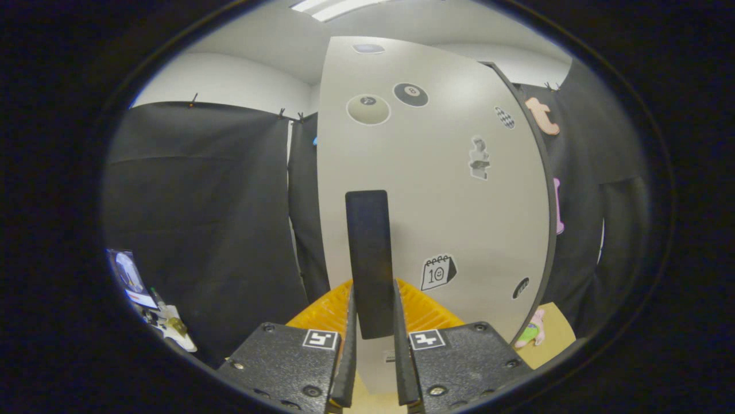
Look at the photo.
Q: Give me the depth of pixel (293, 121). In m, please. Tell me briefly.
A: Around 1.190 metres.
Q: Tell me: pixel (227, 241) or pixel (282, 310), which is nearer the camera? Tell me briefly.
A: That would be pixel (227, 241).
Q: Using depth, how far is pixel (293, 121) from pixel (247, 298) in m? Tell me briefly.
A: Approximately 1.450 metres.
Q: What's the depth to pixel (247, 298) in m? Tell me briefly.
A: It's about 0.832 metres away.
Q: What depth would a depth sensor at the camera report for pixel (316, 273) in m? Tell me briefly.
A: Close to 1.100 metres.
Q: What's the range from the camera to pixel (275, 269) in m? Tell me briefly.
A: 1.020 metres from the camera.
